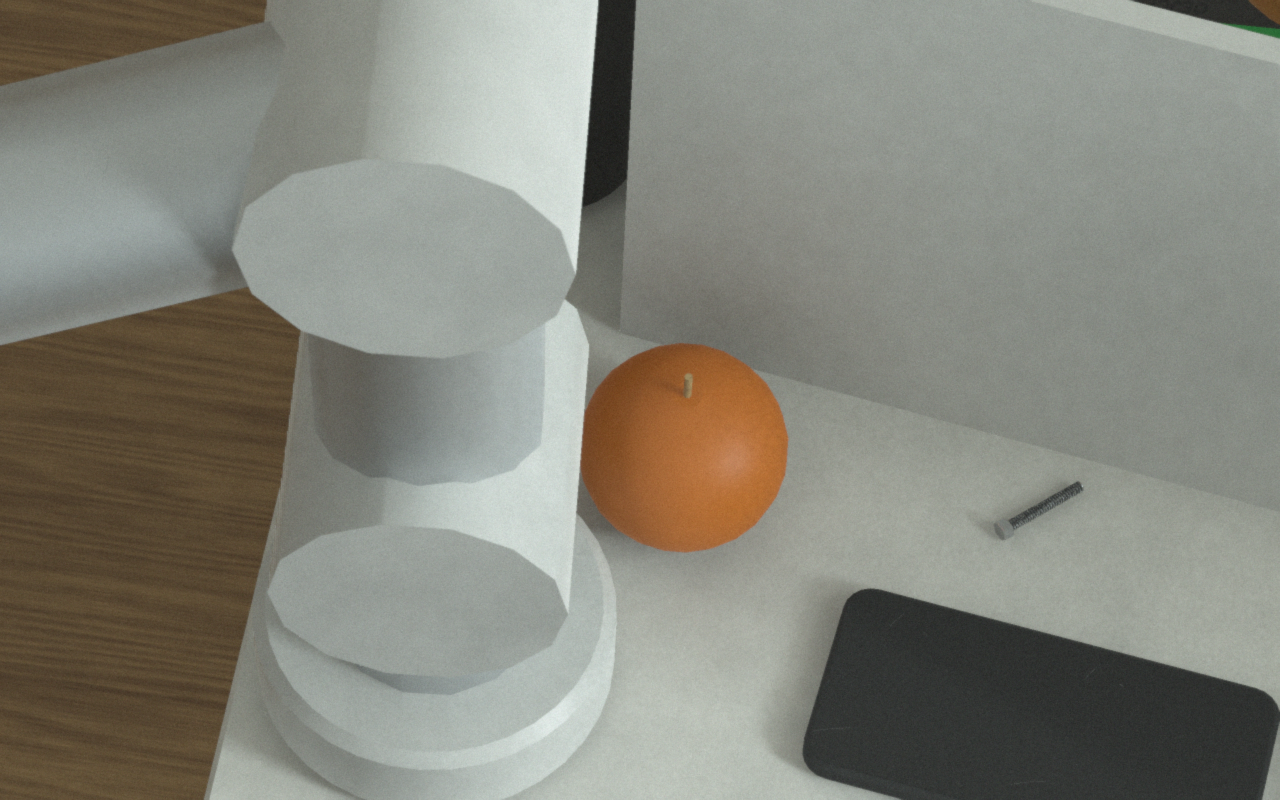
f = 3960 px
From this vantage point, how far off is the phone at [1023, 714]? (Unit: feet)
Roughly 4.1ft.
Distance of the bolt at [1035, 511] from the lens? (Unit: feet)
Roughly 4.2ft.
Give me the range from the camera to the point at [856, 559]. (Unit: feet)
Roughly 4.2ft.
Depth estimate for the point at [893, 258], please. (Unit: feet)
Roughly 4.1ft.
